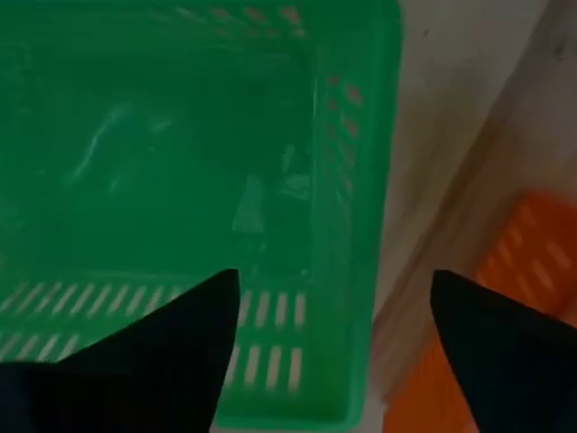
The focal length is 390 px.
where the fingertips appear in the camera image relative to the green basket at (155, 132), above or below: Below
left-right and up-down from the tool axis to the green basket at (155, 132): Left 65 mm, up 37 mm
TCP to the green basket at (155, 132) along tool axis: 45 mm
